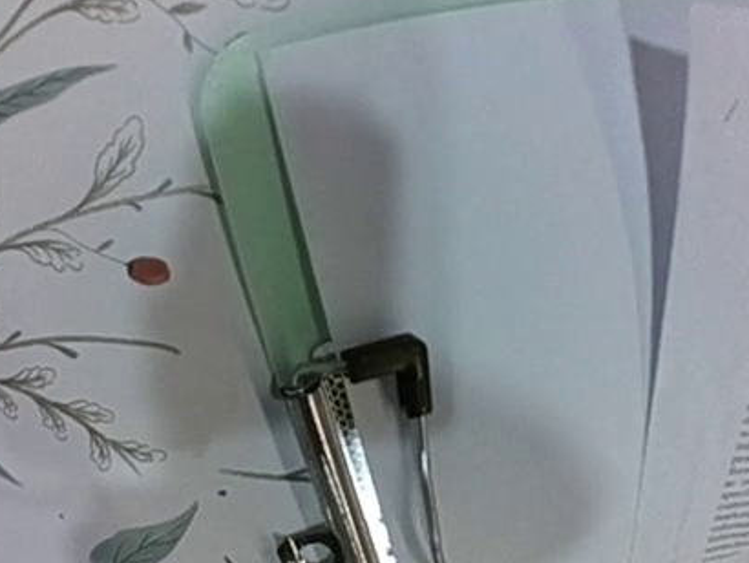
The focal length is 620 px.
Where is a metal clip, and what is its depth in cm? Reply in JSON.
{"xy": [357, 541], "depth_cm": 12.6}
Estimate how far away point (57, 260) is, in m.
0.106
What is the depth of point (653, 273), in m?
0.128
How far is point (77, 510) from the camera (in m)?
0.120
